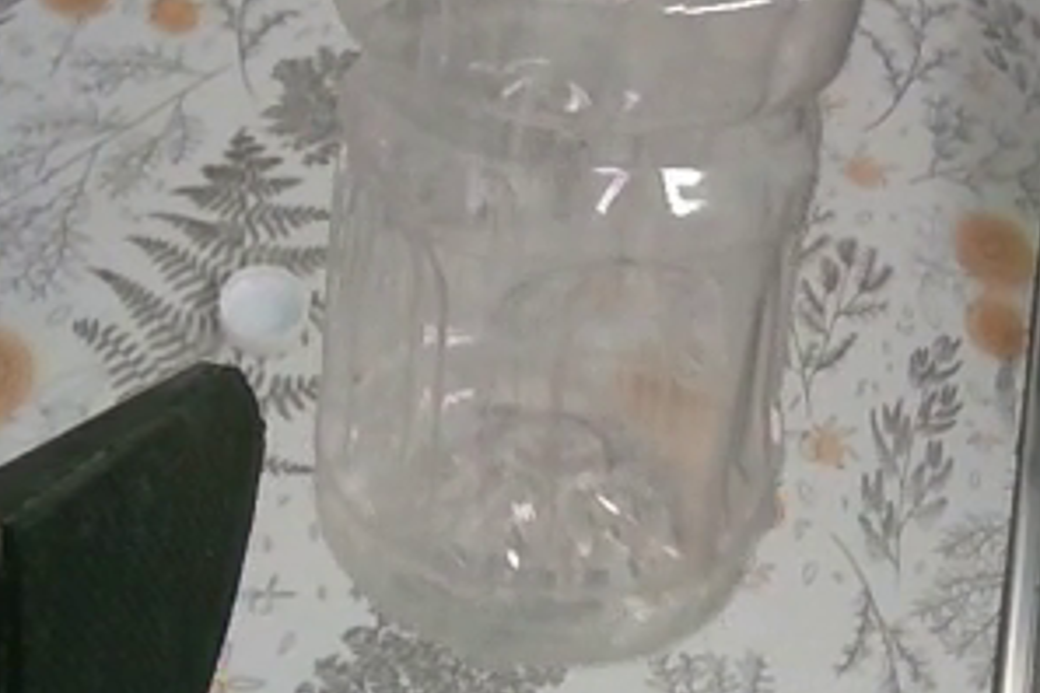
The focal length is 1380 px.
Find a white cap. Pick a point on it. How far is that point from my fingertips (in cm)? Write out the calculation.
Where the fingertips would meet: at (674, 396), depth: about 14.9 cm
White cap: at (267, 306), depth: about 49.6 cm
Forward = object depth - fingertip depth = 49.6 - 14.9 = 34.7 cm
Right of the fingertips: about -14.4 cm
Down from the fingertips: about 1.1 cm
Total distance = sqrt(forward^2 + right^2 + down^2) = sqrt(34.7^2 + (-14.4)^2 + 1.1^2) = 37.6 cm
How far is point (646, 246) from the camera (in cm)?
15.0
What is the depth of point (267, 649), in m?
0.434
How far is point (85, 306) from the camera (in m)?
0.479
